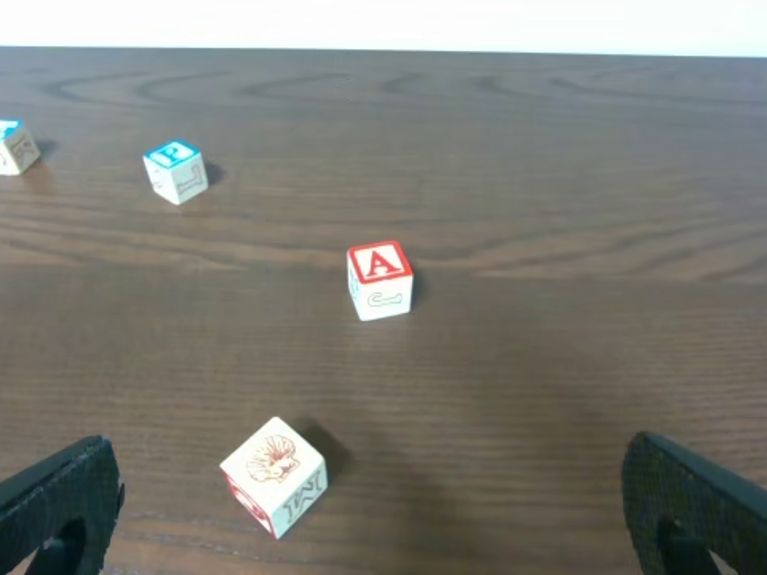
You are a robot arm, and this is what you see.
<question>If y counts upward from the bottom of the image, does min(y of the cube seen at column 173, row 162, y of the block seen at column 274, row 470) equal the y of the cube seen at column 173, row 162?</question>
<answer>no</answer>
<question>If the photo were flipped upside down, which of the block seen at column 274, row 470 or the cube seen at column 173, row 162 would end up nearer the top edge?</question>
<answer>the block</answer>
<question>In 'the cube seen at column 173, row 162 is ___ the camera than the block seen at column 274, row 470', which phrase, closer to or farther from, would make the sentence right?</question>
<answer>farther from</answer>
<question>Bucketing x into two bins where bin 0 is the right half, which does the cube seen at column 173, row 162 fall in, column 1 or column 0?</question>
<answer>column 1</answer>
